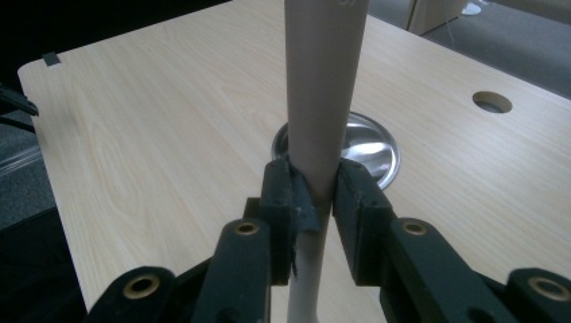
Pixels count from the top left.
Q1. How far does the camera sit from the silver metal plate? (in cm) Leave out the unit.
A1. 34.9

